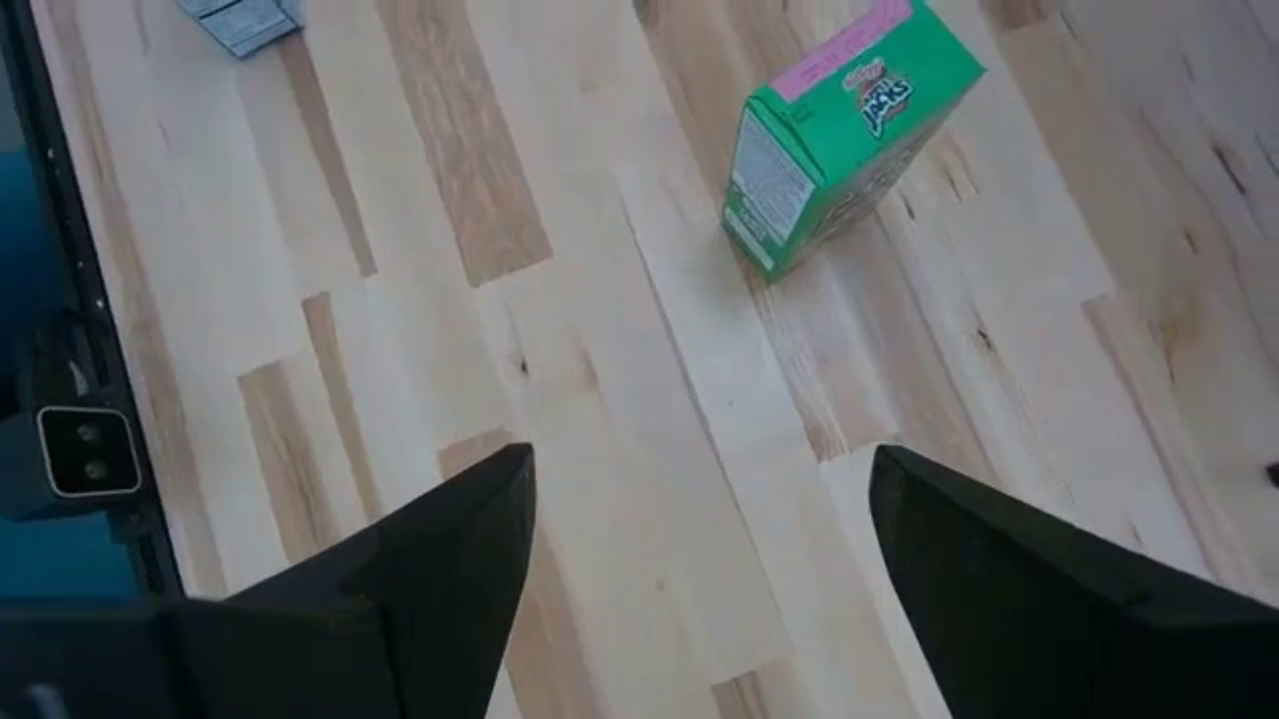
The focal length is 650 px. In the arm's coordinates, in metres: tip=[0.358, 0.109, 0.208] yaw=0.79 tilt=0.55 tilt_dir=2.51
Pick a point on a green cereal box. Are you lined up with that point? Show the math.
Green cereal box: pixel (842, 120)
Spot straight below the gripper: (709, 482)
Gap right in the image ≈ 0.046 m
Gap up in the image ≈ 0.117 m
Image right, in the arm's axes = (cos(yaw), sin(yaw)) = (cos(0.79), sin(0.79)) = (0.704, 0.710)
Image up, in the arm's axes = (-sin(yaw), cos(yaw)) = (-0.710, 0.704)
Move = gap right × image right + gap up × image up = 0.046 × (0.704, 0.710) + 0.117 × (-0.710, 0.704) = (-0.051, 0.115) m
New position = tip + move = (0.358, 0.109) + (-0.051, 0.115) = (0.307, 0.224) m
Length of the move = √((-0.051)² + 0.115²) = 0.126 m
Lined up (within 0.02 m)? 0.126 ≥ 0.02, so no
